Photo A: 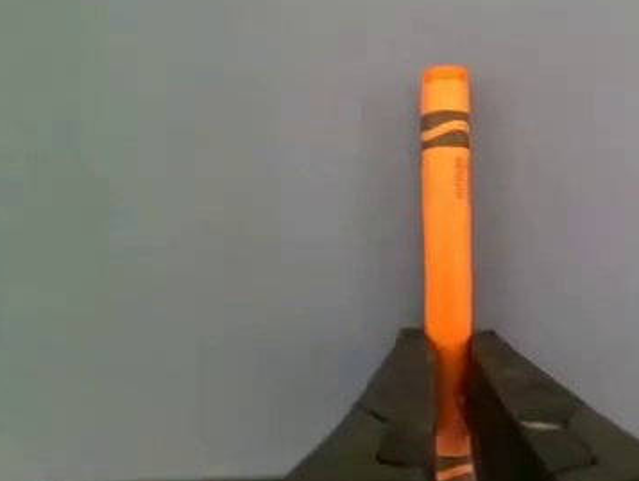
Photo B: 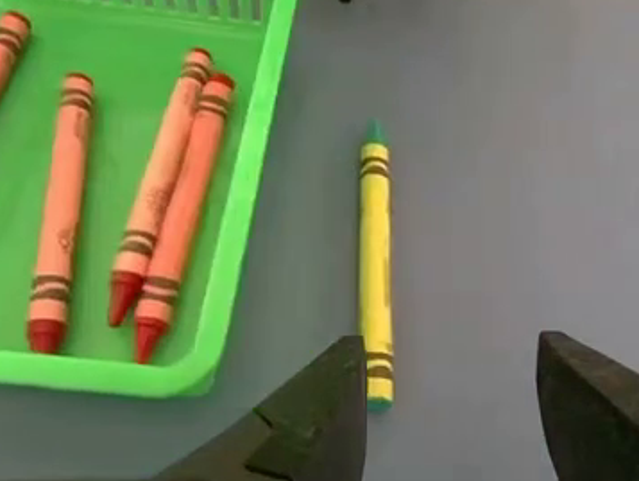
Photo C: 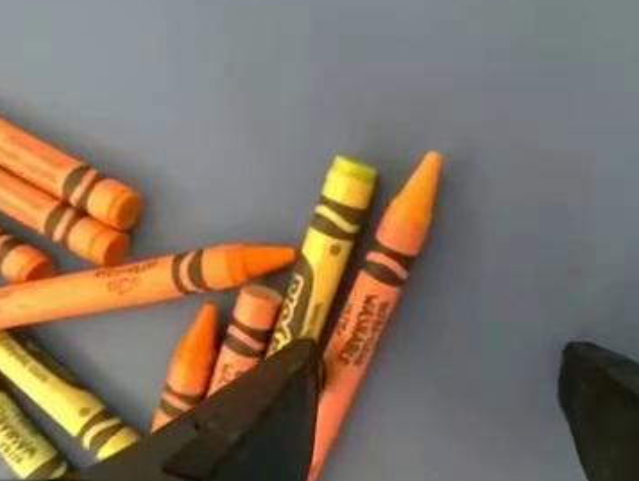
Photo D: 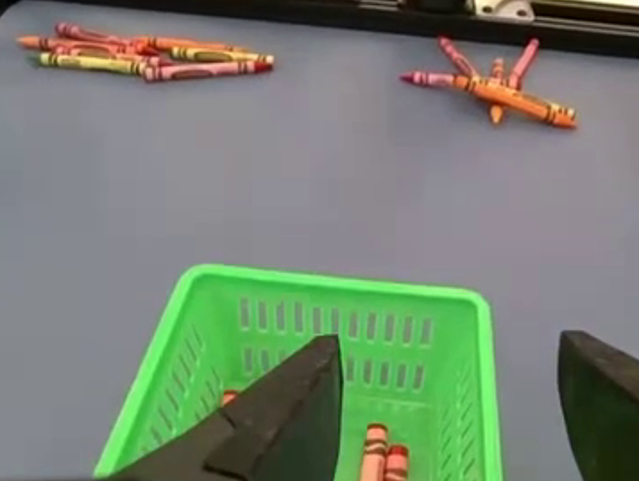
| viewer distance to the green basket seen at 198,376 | 216 millimeters |
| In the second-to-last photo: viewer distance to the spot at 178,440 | 68 millimeters |
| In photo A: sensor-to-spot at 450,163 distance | 93 millimeters |
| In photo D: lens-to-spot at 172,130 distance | 398 millimeters |
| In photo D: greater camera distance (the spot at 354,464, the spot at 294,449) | the spot at 354,464 |
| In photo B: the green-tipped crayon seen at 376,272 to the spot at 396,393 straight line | 31 millimeters |
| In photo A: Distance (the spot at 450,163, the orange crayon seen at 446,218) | 9 millimeters |
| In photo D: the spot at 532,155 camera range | 376 millimeters |
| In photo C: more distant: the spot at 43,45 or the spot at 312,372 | the spot at 43,45 |
